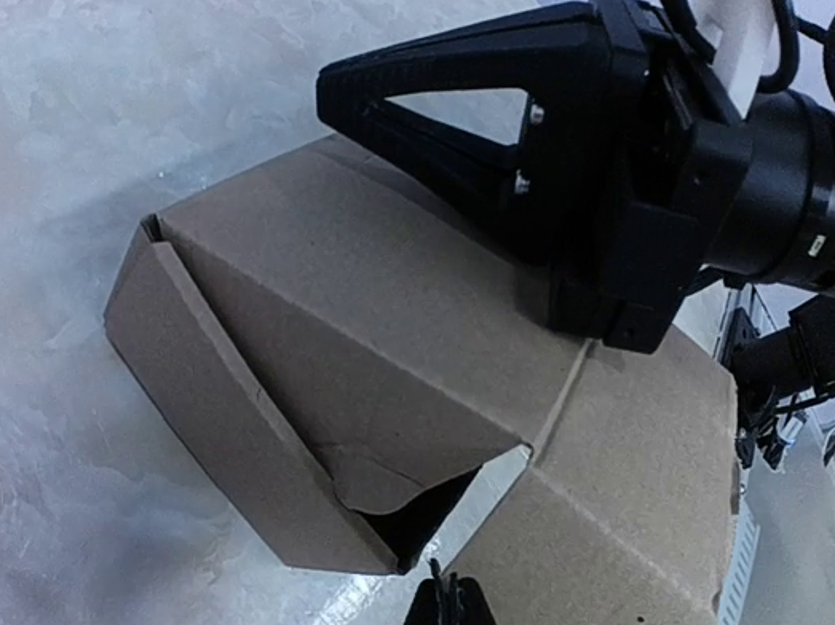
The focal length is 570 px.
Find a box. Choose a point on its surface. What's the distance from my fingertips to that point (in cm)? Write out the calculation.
Where the fingertips would meet: pixel (447, 598), depth ≈ 9.4 cm
Box: pixel (340, 351), depth ≈ 11.6 cm
Ahead = object depth − fingertip depth = 11.6 − 9.4 = 2.2 cm
Right of the fingertips ≈ -2.2 cm
Down from the fingertips ≈ -4.4 cm
Distance = √(ahead² + right² + down²) = √(2.2² + (-2.2)² + (-4.4)²) = 5.4 cm
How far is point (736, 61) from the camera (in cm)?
10.2
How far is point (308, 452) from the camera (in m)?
0.13
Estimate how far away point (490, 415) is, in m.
0.11
